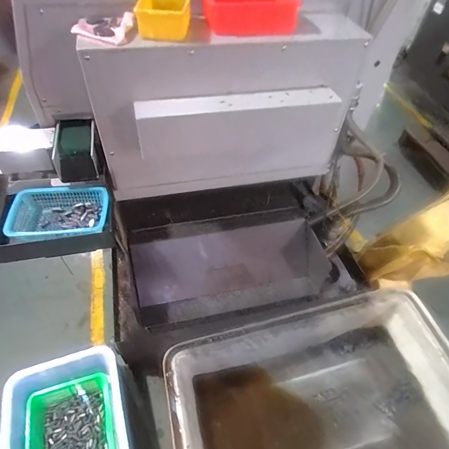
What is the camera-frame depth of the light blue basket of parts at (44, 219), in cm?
84.9
